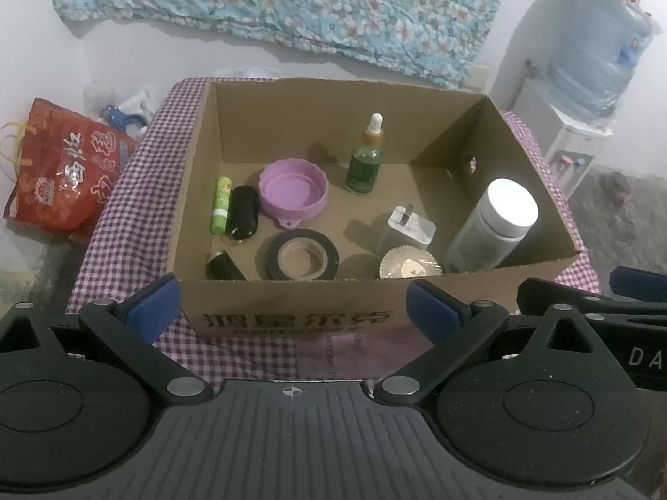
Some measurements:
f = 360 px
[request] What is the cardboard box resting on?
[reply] A checked cloth
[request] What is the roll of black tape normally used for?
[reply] It is used for sticking, wrapping or sealing things.
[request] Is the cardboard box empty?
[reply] No, there are several objects inside it.
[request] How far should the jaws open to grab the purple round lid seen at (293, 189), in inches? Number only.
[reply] 3.0
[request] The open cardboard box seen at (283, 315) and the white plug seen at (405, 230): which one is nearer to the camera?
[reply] open cardboard box
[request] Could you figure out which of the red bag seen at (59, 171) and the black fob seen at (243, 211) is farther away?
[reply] red bag
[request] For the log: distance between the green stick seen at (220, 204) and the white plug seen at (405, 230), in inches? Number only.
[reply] 7.1
